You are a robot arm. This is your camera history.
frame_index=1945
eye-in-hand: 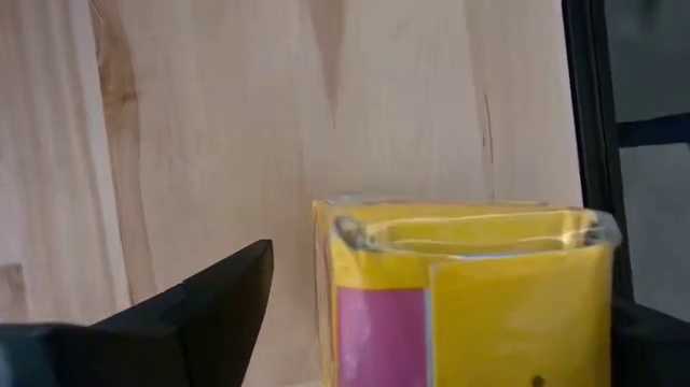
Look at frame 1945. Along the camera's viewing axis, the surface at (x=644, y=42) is 18 centimetres out.
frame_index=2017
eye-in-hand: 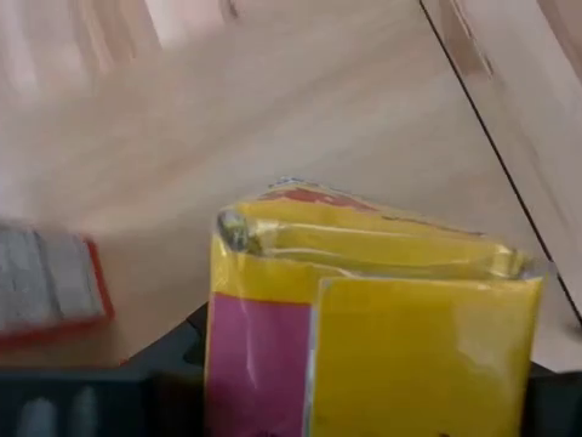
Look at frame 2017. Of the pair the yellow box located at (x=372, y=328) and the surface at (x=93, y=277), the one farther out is the surface at (x=93, y=277).
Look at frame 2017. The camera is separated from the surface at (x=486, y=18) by 24 centimetres.
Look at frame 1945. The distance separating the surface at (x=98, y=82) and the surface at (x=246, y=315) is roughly 14 centimetres.
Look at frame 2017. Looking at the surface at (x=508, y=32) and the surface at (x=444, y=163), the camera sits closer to the surface at (x=444, y=163).
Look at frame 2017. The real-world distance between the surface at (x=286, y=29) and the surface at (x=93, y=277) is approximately 15 centimetres.
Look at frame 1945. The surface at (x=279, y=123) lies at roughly 17 centimetres from the camera.
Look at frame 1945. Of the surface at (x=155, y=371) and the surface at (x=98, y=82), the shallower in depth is the surface at (x=155, y=371).
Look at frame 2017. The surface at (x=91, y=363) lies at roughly 17 centimetres from the camera.
